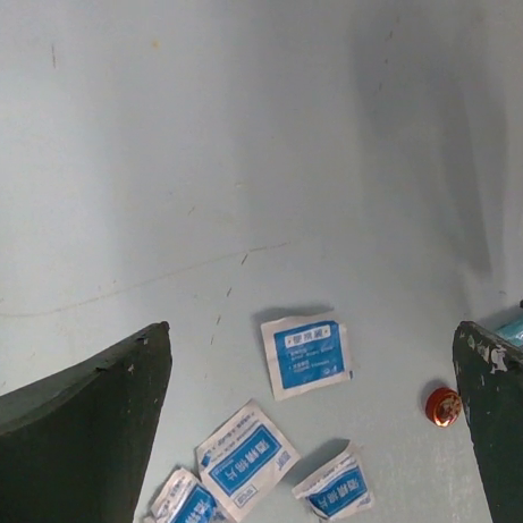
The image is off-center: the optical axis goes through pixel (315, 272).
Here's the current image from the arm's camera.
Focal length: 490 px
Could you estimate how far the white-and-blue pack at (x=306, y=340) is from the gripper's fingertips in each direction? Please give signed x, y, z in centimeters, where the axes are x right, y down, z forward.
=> -0.3, 2.0, 12.9
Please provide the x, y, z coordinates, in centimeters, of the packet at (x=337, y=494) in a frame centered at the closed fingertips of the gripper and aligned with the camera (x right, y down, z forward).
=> 1.5, 11.8, 15.2
